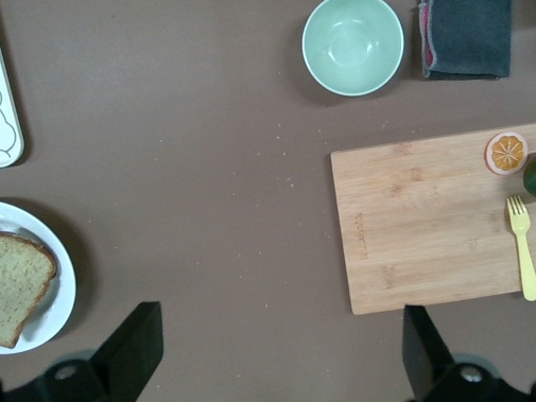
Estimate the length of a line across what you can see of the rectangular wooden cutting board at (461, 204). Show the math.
True size ≈ 23.6 cm
Edge pixels: (452, 136), (475, 297)
Apparent size = √((475 - 452)² + (297 - 136)²) = 163 px
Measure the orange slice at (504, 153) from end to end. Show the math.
True size ≈ 5.7 cm
Edge pixels: (485, 153), (528, 153)
Apparent size = 528 - 485 = 43 px
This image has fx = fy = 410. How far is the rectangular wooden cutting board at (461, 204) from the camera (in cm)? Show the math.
Depth = focal length × true size / apparent size = 410 × 23.6 / 163 = 59.4 cm
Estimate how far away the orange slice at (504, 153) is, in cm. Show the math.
Depth = focal length × true size / apparent size = 410 × 5.7 / 43 = 54.3 cm
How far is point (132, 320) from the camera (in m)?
0.13
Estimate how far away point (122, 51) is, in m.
0.53
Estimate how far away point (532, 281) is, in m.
0.58
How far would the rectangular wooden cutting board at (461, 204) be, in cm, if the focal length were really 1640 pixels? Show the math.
Depth = focal length × true size / apparent size = 1640 × 23.6 / 163 = 237.4 cm
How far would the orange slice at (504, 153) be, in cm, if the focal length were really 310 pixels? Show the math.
Depth = focal length × true size / apparent size = 310 × 5.7 / 43 = 41.1 cm
